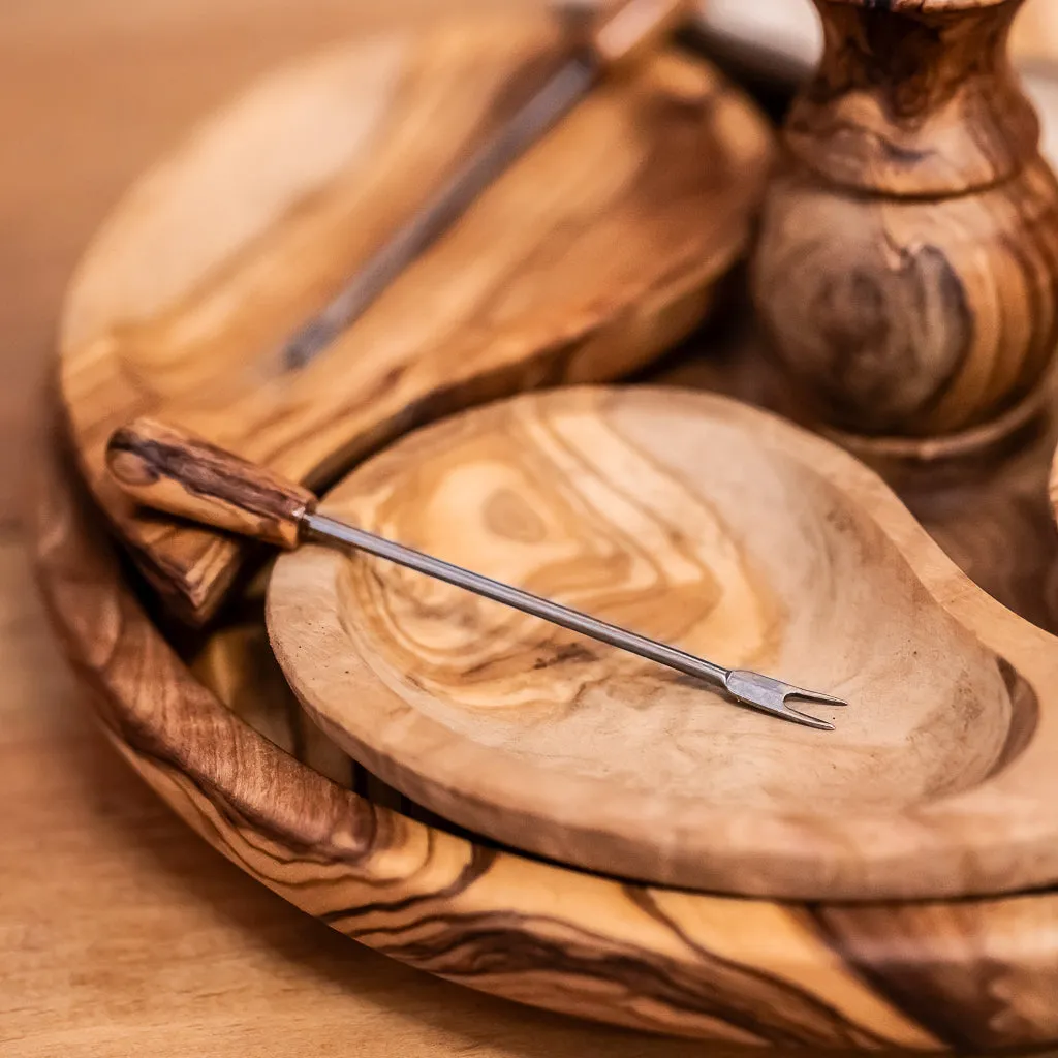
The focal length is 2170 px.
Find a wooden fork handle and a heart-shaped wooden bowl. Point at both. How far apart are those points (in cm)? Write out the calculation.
Wooden fork handle: at (207, 483), depth ≈ 55.1 cm
Heart-shaped wooden bowl: at (703, 588), depth ≈ 56.0 cm
Offset in the image plane ≈ 13.0 cm
Depth offset = 56.0 − 55.1 = 0.9 cm
Distance = √(offset in the image plane² + depth offset²) = √(13.0² + 0.9²) = 13.0 cm
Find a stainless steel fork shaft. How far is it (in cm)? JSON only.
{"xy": [516, 597], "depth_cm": 53.4}
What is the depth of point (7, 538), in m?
0.65
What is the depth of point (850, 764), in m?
0.50
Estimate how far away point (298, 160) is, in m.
0.72
